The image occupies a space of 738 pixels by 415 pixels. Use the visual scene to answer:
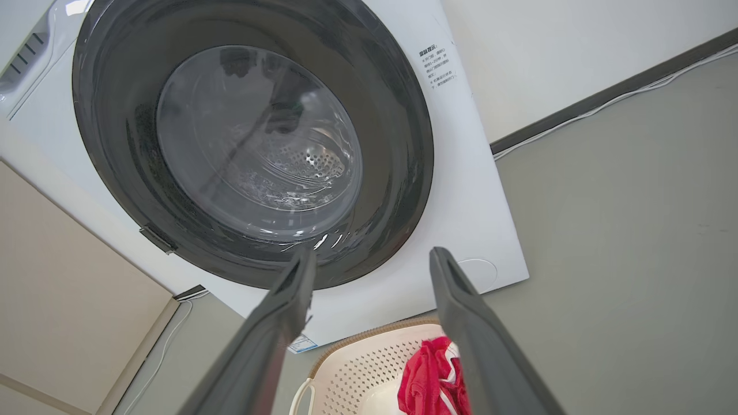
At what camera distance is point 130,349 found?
3.252ft

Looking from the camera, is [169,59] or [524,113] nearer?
[169,59]

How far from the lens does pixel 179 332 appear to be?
1102mm

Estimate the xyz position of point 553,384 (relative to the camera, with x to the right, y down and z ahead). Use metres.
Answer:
(0.288, 0.276, 0.428)

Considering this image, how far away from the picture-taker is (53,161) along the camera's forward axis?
422 millimetres

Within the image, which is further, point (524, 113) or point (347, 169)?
point (524, 113)

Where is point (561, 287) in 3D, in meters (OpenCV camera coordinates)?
(0.366, 0.152, 0.529)

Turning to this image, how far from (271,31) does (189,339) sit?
1.138 metres

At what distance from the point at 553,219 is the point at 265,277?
635 millimetres

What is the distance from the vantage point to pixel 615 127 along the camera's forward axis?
748 millimetres

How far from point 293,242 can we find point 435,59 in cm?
35.7

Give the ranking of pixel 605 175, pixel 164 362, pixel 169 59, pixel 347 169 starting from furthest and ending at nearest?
1. pixel 164 362
2. pixel 605 175
3. pixel 347 169
4. pixel 169 59

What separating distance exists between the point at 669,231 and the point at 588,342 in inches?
10.69

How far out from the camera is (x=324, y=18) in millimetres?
282

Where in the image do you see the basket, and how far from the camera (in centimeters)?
(369, 357), 53.4 centimeters

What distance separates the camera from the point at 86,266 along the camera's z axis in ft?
3.086

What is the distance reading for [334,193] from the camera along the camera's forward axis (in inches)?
18.42

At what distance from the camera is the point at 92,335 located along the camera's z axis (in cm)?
88.6
